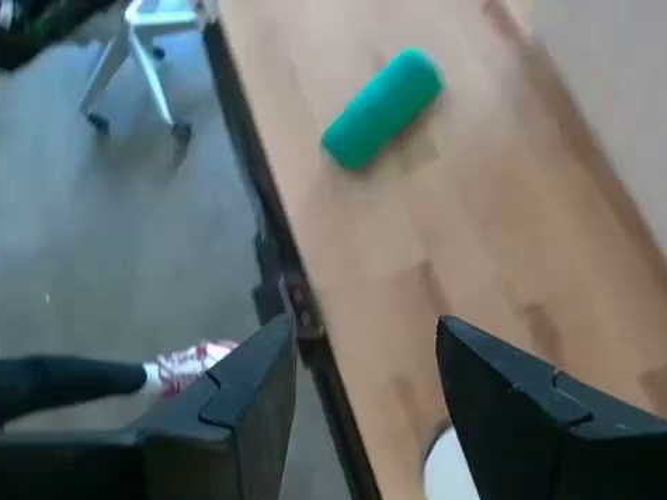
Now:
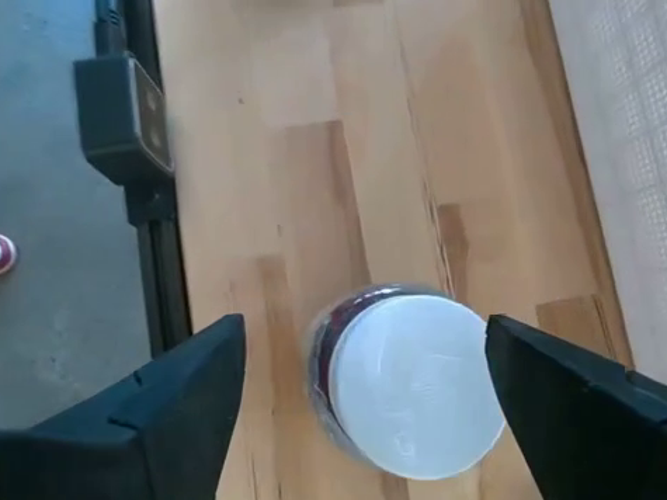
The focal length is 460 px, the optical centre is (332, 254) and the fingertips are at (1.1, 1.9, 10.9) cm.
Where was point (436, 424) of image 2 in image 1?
out of view
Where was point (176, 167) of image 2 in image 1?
[324, 327]
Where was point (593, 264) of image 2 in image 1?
out of view
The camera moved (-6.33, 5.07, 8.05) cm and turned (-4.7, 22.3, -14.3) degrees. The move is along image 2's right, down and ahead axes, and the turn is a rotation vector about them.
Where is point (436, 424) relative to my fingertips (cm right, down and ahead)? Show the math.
Match in image 1: out of view, so can't triangulate
Estimated depth ≈ 12.8 cm
Right of the camera = (x - centre x) × depth / focal length = (436 - 332) × 12.8 / 460 = 2.9 cm
Down from the camera = (y - centre y) × depth / focal length = (424 - 254) × 12.8 / 460 = 4.7 cm
From the fingertips = (right, down, depth) - fingertips = (2.9, 4.7, 12.8) - (1.1, 1.9, 10.9) = (1.8, 2.8, 1.9) cm
Between the fingers? no
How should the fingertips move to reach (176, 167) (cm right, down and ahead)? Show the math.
Match in image 1: (324, 327)
Lens distortion: small
Without the rotation = (324, 327) rotated by (4.7, -22.3, 14.3) degrees = (122, 265)
Disparity in y = 265 - 167 = 98 px
Pixels from centre = 265 - 254 = 11 px
Depth = (focal length × move down - pixels from centre × move ahead) / disparity = (460 × 5.07 - 11 × 8.05) / 98 = (2332.2 - 88.55) / 98 = 2243.65 / 98 = 22.9 cm
Right of the camera = (x - centre x) × depth / focal length = (176 - 332) × 22.9 / 460 = -7.8 cm
Down from the camera = (y - centre y) × depth / focal length = (167 - 254) × 22.9 / 460 = -4.3 cm
From the fingertips = (right, down, depth) - fingertips = (-7.8, -4.3, 22.9) - (1.1, 1.9, 10.9) = (-8.9, -6.2, 12.0) cm
Between the fingers? no
